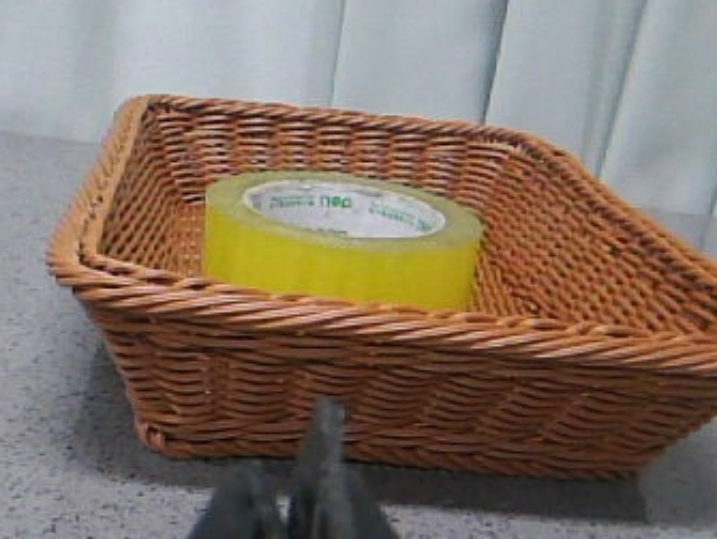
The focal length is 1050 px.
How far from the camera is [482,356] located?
1.007 ft

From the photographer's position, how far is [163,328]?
297 mm

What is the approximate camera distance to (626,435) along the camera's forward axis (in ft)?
1.126

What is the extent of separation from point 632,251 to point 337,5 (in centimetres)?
37.1

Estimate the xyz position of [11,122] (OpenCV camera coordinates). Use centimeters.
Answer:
(-25.4, -10.7, 76.1)

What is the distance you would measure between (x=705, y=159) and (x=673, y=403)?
0.541 meters

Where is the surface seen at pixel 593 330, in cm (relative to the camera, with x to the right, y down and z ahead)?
(7.0, 1.8, 31.6)

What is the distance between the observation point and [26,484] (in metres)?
0.310

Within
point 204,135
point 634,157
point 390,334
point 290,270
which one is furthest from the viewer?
point 634,157

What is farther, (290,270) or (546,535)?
(290,270)

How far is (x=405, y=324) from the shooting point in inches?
11.81

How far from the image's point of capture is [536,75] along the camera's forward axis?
0.778 m

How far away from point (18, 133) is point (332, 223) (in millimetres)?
405

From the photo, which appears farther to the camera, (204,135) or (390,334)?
(204,135)

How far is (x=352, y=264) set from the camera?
37.1 cm

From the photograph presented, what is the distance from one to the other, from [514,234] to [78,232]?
28.9cm

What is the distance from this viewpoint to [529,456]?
0.349 meters

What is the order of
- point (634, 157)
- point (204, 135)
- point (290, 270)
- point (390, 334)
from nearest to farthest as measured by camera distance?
point (390, 334)
point (290, 270)
point (204, 135)
point (634, 157)

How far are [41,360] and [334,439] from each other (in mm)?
296

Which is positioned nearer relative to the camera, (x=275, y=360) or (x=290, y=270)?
(x=275, y=360)

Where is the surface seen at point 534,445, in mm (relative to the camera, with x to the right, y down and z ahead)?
(57, 57, 343)

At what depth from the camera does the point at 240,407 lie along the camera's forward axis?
32.3 centimetres

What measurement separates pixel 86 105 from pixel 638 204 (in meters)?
0.425
